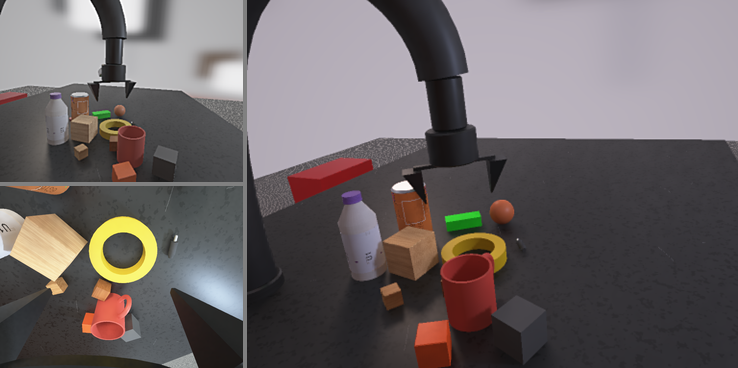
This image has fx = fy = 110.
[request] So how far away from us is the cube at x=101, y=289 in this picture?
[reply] About 21.6cm.
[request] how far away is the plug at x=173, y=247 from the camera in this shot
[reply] About 18.7cm.
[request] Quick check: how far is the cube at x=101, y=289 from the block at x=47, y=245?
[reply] About 11.8cm.
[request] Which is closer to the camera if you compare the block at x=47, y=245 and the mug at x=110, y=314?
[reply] The block.
